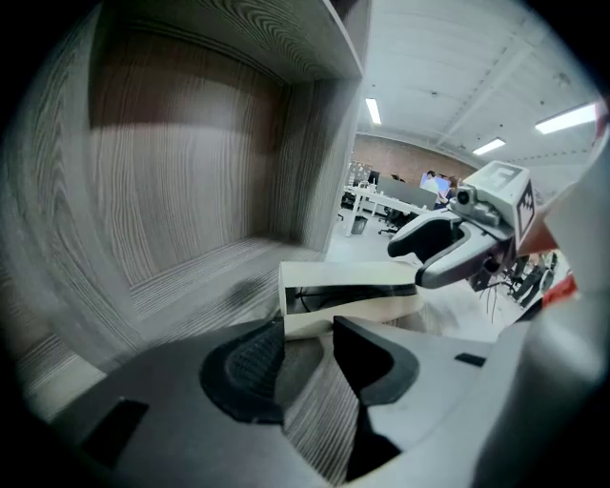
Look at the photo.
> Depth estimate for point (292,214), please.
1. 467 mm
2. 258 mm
2
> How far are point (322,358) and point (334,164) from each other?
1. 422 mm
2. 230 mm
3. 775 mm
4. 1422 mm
2
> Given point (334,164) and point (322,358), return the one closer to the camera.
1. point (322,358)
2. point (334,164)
1
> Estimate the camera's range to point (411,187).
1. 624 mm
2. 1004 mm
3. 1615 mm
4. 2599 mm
3
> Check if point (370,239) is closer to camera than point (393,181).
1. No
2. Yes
1
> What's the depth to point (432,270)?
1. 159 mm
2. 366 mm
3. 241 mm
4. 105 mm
4
